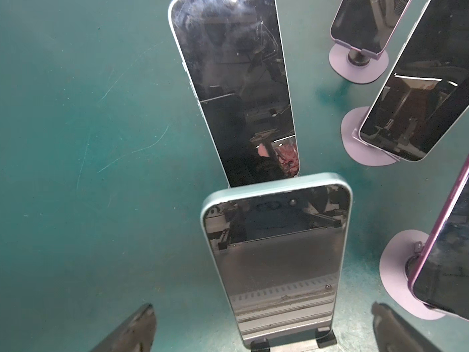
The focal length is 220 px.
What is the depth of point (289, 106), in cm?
18.4
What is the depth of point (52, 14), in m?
0.378
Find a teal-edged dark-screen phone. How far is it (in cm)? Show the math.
Pixel: (275, 263)
Edges: (220, 278), (343, 257)
Size in the image = sqrt((343 - 220)**2 + (278 - 257)**2) = 125 px
True size ~ 7.0 cm
Distance from the camera = focal length * true size / size in the image = 220 * 7.0 / 125 = 12.3 cm
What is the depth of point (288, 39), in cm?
35.0
